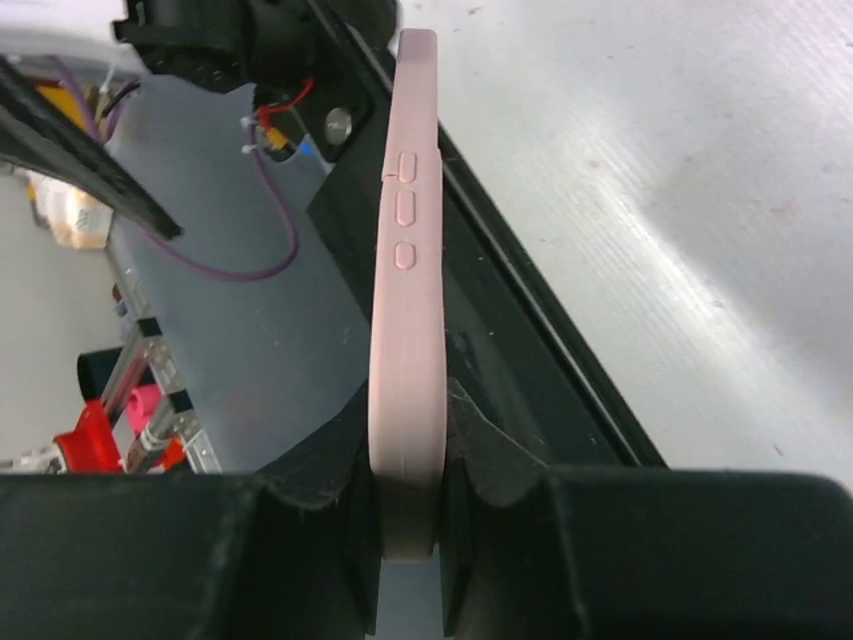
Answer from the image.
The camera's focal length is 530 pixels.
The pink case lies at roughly 8 cm from the camera.
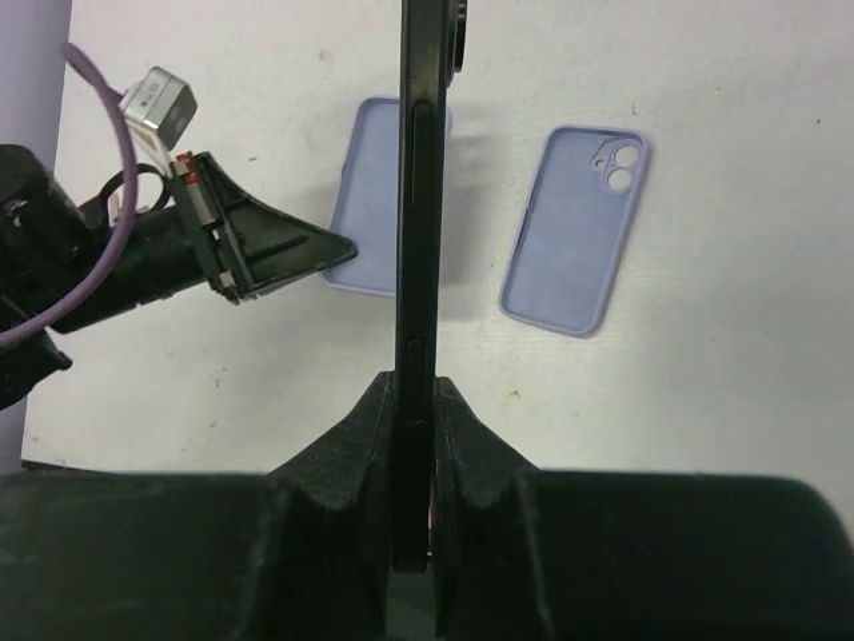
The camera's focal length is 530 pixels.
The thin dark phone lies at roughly 9 cm from the camera.
